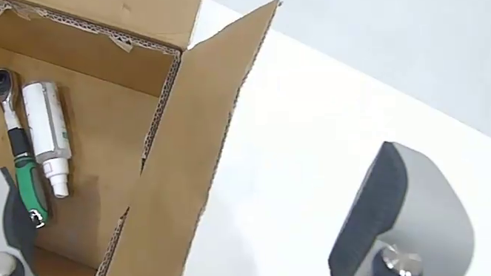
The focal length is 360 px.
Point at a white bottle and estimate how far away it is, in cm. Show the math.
Position in the image: (41, 102)
Opposite edges: (38, 82), (61, 197)
Size in pixels = √((61 − 38)² + (197 − 82)²) = 117 px
Real size ≈ 13.4 cm
Distance = focal length × real size / size in pixels = 360 × 13.4 / 117 = 41.2 cm
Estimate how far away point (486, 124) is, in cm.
105.1
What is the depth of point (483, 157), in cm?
42.1
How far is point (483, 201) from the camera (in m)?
0.41
